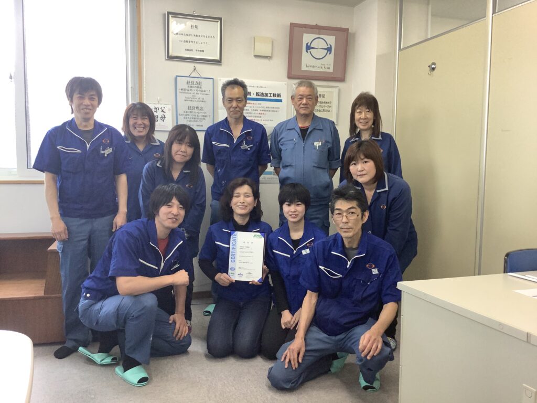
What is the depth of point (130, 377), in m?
2.486
